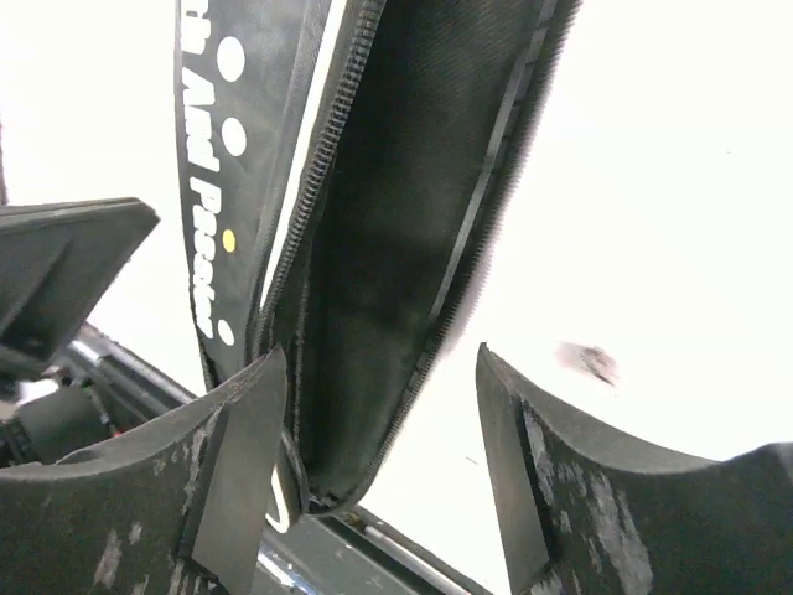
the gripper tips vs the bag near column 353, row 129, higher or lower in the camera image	lower
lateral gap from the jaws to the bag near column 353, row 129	1cm to the left
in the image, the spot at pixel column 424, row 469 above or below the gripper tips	below
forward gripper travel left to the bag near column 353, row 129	8cm
